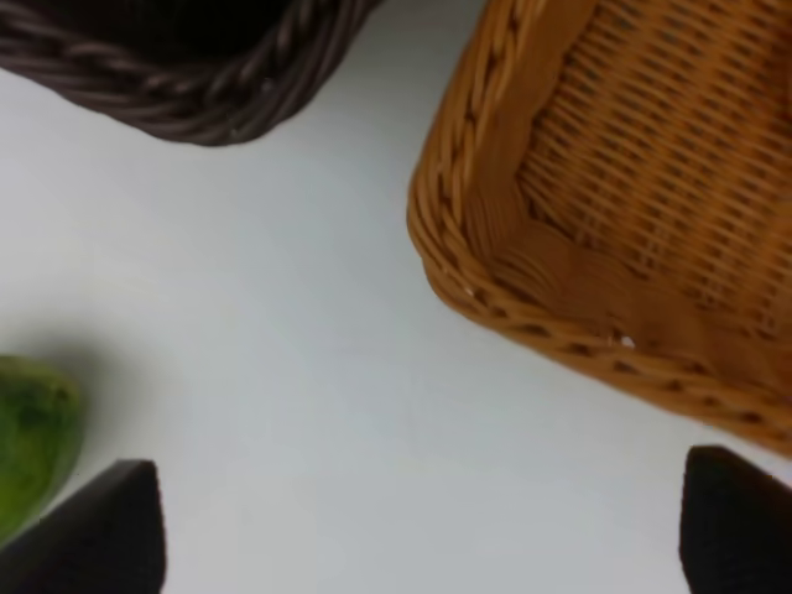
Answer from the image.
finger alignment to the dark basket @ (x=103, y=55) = left: 7.1 centimeters, then up: 6.1 centimeters
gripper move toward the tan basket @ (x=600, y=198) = right: 6.9 centimeters, then up: 0.7 centimeters, then forward: 15.9 centimeters
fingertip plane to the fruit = 11.7 centimeters
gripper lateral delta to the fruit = left: 11.9 centimeters
